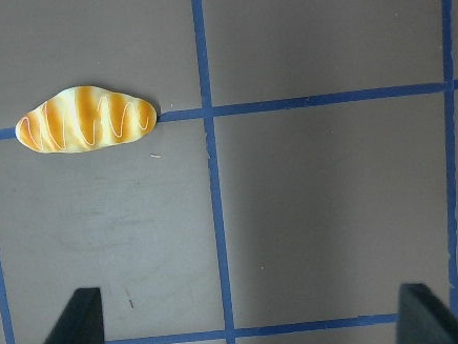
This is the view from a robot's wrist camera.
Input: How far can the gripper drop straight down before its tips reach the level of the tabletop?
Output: Roughly 34.9 centimetres
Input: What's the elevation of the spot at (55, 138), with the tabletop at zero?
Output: Roughly 3.2 centimetres
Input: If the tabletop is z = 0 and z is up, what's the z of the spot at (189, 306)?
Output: Roughly 0.0 centimetres
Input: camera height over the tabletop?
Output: Roughly 50.0 centimetres
